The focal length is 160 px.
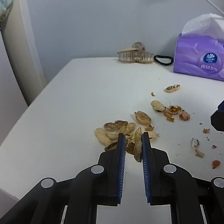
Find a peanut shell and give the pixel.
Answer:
[137, 146]

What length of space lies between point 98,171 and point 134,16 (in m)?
0.333

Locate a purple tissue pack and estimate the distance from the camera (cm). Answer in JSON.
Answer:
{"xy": [207, 64], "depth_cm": 24.2}

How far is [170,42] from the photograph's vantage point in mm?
329

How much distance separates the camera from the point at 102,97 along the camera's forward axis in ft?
0.838

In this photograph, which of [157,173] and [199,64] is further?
[199,64]

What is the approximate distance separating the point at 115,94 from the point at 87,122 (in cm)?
6.9

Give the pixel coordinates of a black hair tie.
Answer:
(163,59)

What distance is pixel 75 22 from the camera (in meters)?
0.339

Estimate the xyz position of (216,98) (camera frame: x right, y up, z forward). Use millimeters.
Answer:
(164, 18, 219)

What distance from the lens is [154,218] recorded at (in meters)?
0.117

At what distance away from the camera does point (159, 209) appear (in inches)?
4.82

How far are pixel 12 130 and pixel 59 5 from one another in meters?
0.293

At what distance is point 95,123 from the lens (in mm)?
214

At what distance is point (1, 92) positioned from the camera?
1.106 feet

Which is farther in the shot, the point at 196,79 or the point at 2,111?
the point at 2,111

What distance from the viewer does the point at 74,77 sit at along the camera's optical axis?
1.052 ft

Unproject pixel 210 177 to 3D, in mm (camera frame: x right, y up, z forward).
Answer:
(96, -69, 134)

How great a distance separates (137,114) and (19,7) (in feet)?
1.246

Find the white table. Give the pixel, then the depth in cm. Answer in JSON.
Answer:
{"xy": [81, 94], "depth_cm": 26.8}

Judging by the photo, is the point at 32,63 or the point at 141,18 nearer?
the point at 141,18
